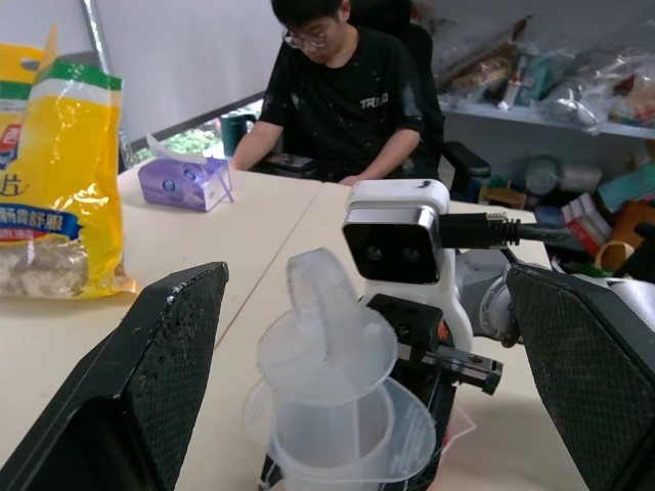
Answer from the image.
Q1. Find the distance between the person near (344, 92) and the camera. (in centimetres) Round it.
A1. The depth is 111 centimetres.

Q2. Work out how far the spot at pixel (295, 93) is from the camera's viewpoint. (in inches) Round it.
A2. Close to 45 inches.

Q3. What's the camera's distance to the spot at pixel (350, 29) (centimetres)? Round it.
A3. About 105 centimetres.

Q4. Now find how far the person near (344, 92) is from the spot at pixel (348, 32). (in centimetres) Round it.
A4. approx 15 centimetres

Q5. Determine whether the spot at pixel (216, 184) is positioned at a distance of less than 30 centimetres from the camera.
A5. no

